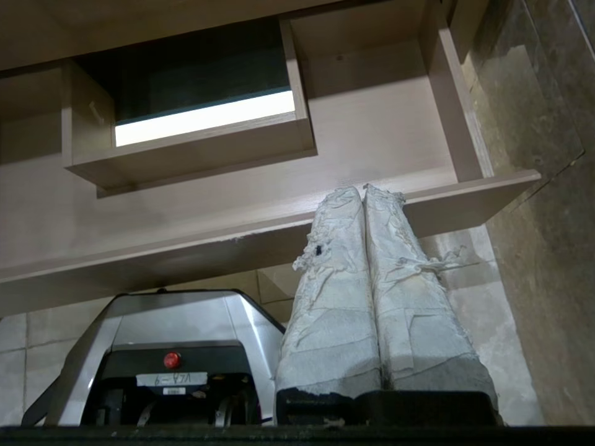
<question>Distance between the point at x=440, y=204 and the point at x=19, y=349 please
[A] 101.5 centimeters [B] 167.2 centimeters</question>
<answer>A</answer>
<question>depth check: the point at x=247, y=53 vs the point at x=440, y=204, which is farther
[A] the point at x=247, y=53 [B] the point at x=440, y=204</question>
<answer>A</answer>
<question>Looking at this photo, is the point at x=215, y=195 farther from the camera than the point at x=61, y=322?
[A] Yes [B] No</question>
<answer>B</answer>
<question>Looking at this photo, what's the depth of the point at x=19, y=349?
[A] 185.0 centimeters [B] 97.7 centimeters</question>
<answer>B</answer>
<question>The point at x=167, y=308 — depth?
[A] 148.7 centimeters [B] 71.2 centimeters [C] 310.5 centimeters</question>
<answer>B</answer>
<question>the depth at the point at x=283, y=230?
[A] 49.9 centimeters [B] 87.4 centimeters [C] 153.1 centimeters [D] 28.5 centimeters</question>
<answer>A</answer>
